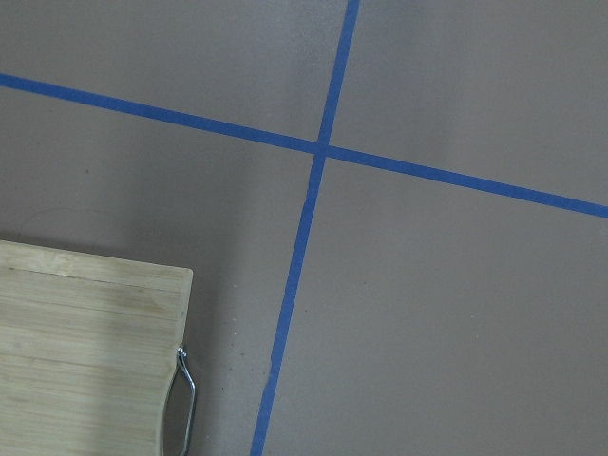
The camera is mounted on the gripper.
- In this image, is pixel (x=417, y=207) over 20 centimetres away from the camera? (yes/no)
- Yes.
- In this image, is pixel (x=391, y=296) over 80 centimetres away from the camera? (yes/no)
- No.
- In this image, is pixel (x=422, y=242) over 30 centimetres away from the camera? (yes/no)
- Yes.
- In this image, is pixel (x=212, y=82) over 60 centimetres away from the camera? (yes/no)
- No.
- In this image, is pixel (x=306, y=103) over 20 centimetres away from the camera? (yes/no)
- Yes.
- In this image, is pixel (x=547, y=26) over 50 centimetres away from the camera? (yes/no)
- No.
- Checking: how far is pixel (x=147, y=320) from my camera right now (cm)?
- 35.2 centimetres.
